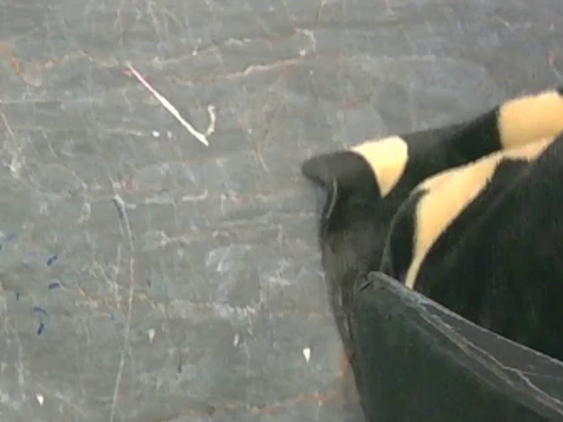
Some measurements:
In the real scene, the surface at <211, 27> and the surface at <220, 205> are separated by 11.9 cm, point to point.
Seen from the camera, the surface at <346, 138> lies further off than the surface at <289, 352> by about 6.5 cm.
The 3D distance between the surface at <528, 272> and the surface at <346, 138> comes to 17.7 cm.
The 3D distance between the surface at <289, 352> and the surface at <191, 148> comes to 11.9 cm.
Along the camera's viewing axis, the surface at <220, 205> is 37.1 cm out.
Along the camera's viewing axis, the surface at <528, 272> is 24.4 cm out.
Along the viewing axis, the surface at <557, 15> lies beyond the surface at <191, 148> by 9.4 cm.
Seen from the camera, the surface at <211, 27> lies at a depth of 42.6 cm.
